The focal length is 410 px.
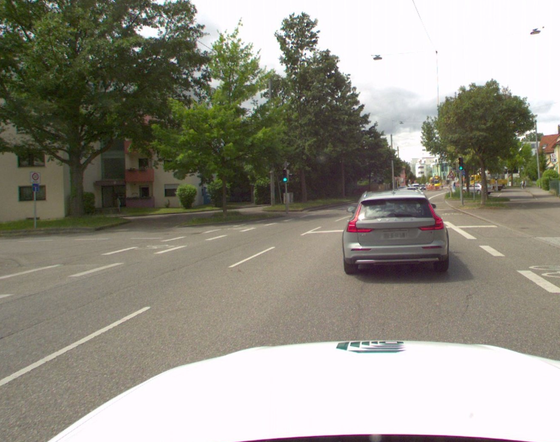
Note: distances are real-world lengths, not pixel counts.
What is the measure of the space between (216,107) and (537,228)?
1799cm

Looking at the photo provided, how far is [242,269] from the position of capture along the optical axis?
28.9ft

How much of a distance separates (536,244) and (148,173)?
38565 millimetres

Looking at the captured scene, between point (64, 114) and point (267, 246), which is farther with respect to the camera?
point (64, 114)

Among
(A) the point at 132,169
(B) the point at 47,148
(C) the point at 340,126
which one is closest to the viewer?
(B) the point at 47,148

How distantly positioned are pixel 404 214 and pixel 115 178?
131ft

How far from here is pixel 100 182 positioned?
42.3 meters

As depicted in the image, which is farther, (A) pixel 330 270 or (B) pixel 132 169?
(B) pixel 132 169

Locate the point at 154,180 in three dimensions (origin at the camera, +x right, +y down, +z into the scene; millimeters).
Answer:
(-11600, -4042, 43495)

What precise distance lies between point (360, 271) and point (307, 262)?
8.24 feet

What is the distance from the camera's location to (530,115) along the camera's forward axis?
69.8 feet

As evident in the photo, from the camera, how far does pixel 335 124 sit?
35.1 meters

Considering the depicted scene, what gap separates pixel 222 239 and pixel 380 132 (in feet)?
121

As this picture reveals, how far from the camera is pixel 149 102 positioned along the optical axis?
88.2 ft

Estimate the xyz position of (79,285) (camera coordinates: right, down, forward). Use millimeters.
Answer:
(-3663, 1158, 8954)

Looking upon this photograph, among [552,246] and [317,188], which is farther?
[317,188]

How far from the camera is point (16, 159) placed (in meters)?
37.6

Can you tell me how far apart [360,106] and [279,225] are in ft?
105

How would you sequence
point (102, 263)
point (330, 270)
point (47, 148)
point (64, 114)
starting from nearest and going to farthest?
point (330, 270) → point (102, 263) → point (64, 114) → point (47, 148)

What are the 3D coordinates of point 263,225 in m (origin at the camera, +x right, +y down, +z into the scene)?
(-0.61, 0.15, 21.87)

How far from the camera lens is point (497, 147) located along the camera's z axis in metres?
21.3

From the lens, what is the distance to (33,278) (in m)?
10.2

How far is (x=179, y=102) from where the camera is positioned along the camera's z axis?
28.5 m
